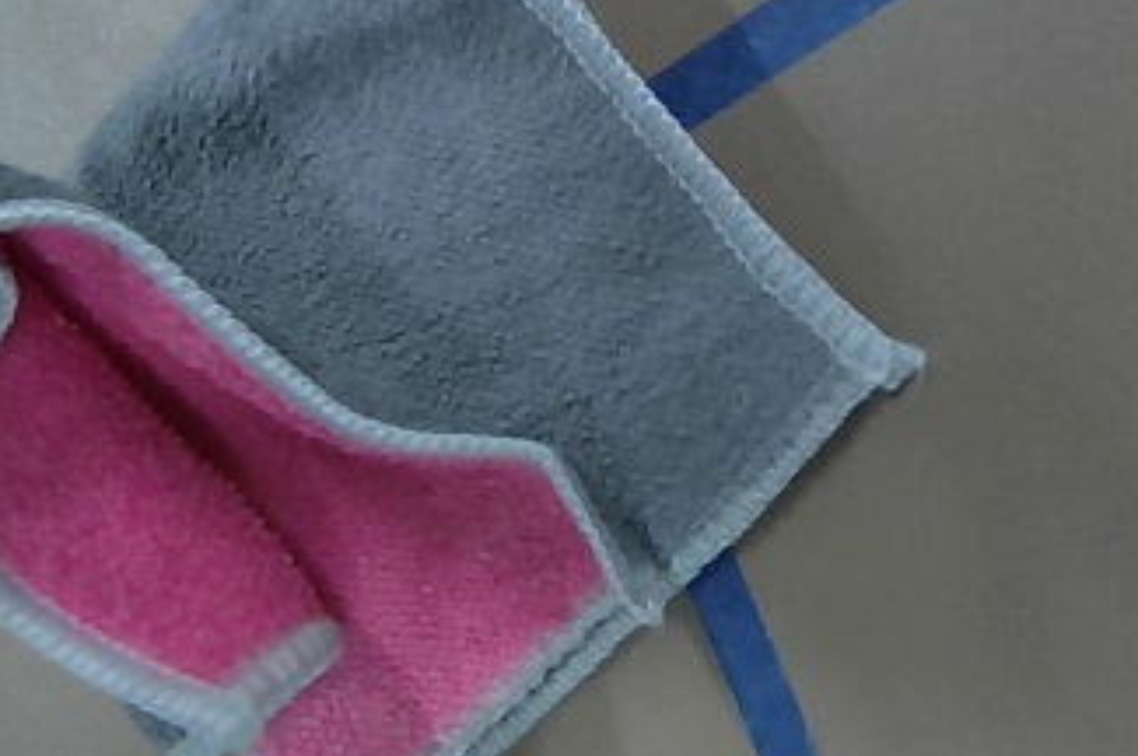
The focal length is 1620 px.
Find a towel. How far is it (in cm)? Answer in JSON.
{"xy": [330, 414], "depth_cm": 23.3}
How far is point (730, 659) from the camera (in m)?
0.238
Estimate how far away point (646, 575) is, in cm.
23.9
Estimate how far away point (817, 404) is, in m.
0.224
